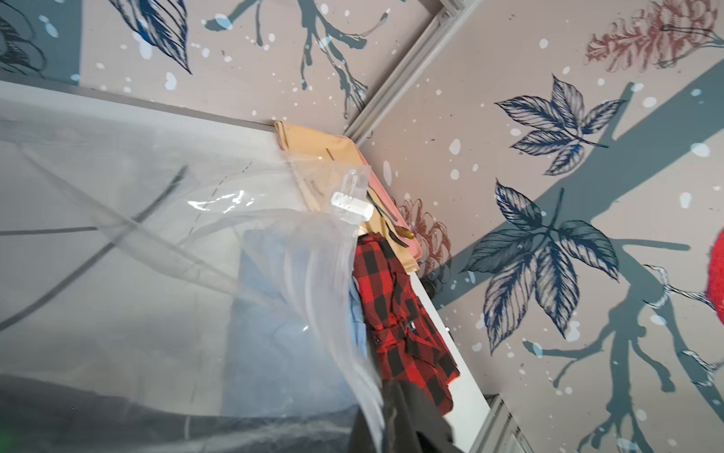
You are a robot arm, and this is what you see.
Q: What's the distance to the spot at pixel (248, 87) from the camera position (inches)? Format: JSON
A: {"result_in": 25.0}
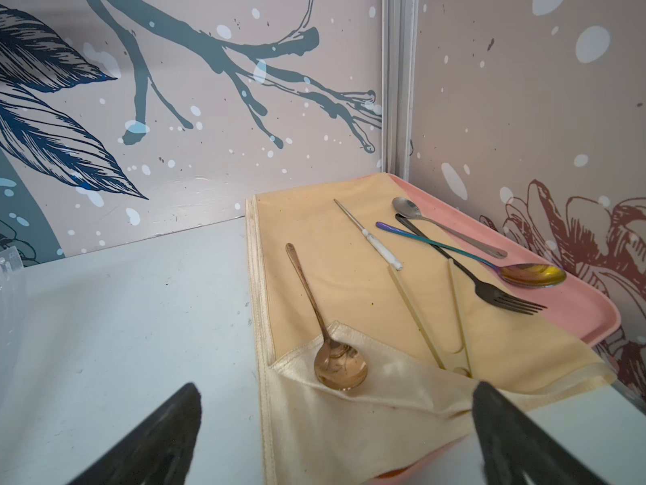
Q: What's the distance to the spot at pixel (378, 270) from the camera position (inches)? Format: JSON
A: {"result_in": 12.3}
